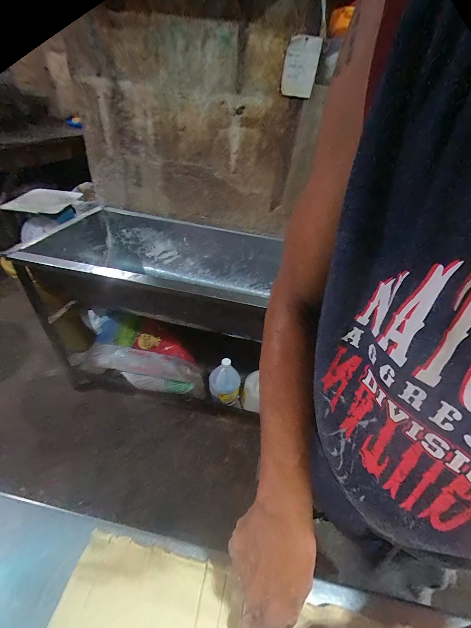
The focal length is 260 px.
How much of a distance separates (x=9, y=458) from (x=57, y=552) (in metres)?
1.06

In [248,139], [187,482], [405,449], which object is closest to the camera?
[405,449]

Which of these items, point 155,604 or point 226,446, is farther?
point 226,446

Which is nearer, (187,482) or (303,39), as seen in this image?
(303,39)

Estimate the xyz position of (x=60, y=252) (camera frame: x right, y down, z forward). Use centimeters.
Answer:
(-74.8, -26.4, 111.6)

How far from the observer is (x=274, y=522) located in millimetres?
259

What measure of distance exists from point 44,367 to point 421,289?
169.5cm

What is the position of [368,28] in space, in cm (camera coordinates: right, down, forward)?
(8.3, -17.8, 16.3)

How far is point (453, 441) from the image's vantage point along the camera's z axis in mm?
168

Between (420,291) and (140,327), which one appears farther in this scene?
(140,327)

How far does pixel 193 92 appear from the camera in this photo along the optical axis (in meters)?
0.90

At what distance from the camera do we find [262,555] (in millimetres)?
255

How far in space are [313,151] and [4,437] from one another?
166.9cm

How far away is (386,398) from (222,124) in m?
1.04

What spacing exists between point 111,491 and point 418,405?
126.0cm

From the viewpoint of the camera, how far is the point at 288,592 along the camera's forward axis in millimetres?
243

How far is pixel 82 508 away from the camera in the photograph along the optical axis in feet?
3.24

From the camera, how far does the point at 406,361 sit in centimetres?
17.9

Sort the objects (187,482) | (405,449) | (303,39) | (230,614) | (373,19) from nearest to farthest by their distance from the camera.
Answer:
(373,19) < (405,449) < (230,614) < (303,39) < (187,482)

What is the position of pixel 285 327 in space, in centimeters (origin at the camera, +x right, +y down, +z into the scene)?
(5.7, 1.6, 30.0)

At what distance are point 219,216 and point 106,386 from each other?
3.089ft

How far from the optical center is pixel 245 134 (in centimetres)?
93.0

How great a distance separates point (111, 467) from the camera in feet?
3.59
